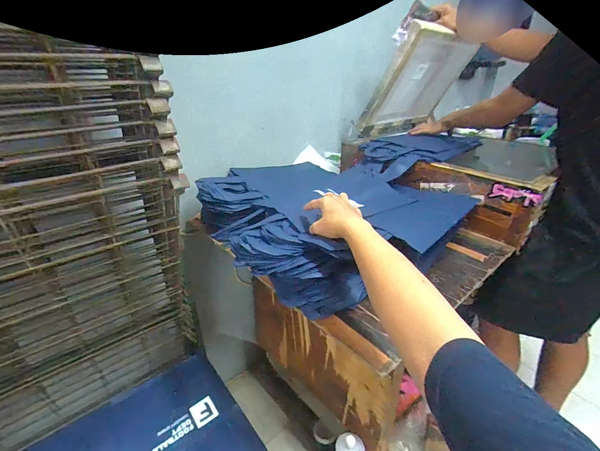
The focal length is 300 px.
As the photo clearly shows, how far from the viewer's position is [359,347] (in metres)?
0.465

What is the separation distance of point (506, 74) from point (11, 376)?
2.176 metres

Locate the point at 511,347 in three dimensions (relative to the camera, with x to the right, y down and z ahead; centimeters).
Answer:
(69.9, 40.1, 99.6)

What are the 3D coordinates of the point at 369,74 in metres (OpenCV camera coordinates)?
(0.246, -0.533, 1.065)

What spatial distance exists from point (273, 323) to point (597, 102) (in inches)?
41.06

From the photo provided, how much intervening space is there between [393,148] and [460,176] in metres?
0.225

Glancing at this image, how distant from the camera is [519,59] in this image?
143.8 centimetres

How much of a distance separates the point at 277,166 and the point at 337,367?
0.692 m

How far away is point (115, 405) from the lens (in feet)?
2.486

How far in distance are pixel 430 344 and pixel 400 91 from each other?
0.958 meters

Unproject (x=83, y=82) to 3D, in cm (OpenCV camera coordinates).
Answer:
(-28.7, -19.0, 39.9)

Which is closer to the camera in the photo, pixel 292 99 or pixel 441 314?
pixel 441 314

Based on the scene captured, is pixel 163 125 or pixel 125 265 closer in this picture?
pixel 163 125

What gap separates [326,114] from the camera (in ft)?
3.638

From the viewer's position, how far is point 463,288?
0.593 metres

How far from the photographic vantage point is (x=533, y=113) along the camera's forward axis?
52.92 inches

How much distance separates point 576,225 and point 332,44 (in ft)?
2.780

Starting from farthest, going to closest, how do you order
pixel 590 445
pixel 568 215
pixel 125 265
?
pixel 568 215
pixel 125 265
pixel 590 445

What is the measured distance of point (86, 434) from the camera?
2.319ft

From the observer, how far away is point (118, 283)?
2.077 feet

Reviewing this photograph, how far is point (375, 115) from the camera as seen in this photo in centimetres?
105.8

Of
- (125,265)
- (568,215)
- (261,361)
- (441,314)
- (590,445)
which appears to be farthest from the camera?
(261,361)

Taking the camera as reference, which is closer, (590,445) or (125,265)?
(590,445)
